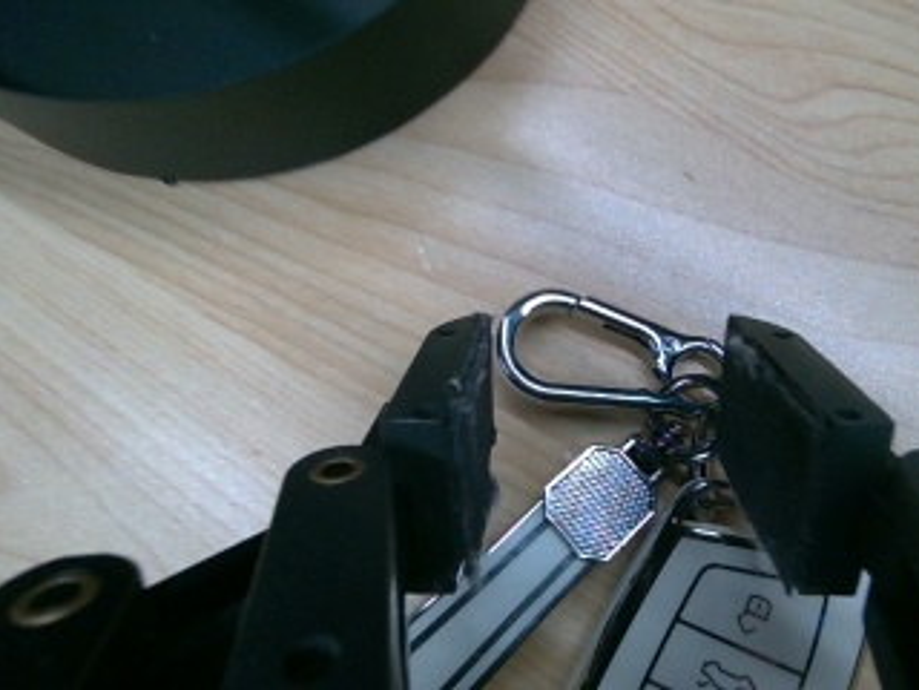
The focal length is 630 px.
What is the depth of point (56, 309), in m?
0.13
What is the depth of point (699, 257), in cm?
12.6
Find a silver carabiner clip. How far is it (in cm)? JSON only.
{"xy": [590, 306], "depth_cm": 12.3}
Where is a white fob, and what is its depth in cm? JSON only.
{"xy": [730, 616], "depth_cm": 10.1}
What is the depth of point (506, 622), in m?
0.11
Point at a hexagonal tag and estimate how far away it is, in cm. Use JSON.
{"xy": [598, 501], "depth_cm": 10.8}
